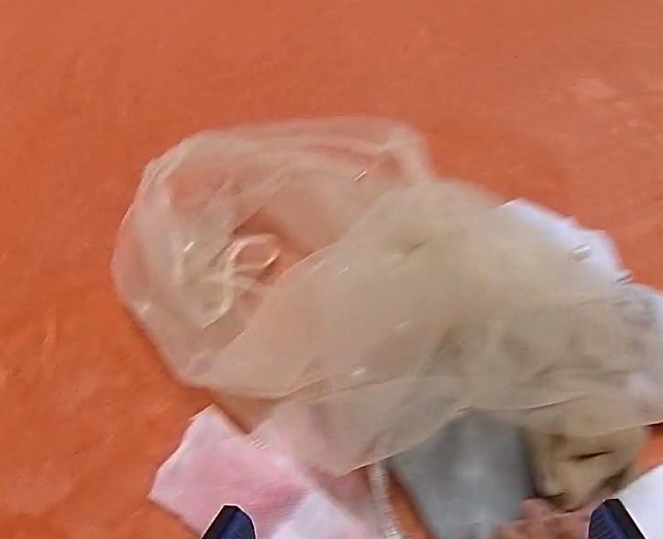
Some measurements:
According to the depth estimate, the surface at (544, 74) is 35.8 centimetres from the camera.
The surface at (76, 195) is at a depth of 25.8 centimetres.
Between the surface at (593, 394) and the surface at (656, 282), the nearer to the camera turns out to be the surface at (593, 394).
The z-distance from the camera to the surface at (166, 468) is 18.1 centimetres.
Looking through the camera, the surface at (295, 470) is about 18.0 centimetres away.
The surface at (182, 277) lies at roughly 18.7 centimetres from the camera.
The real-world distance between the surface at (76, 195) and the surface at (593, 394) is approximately 24.7 centimetres.
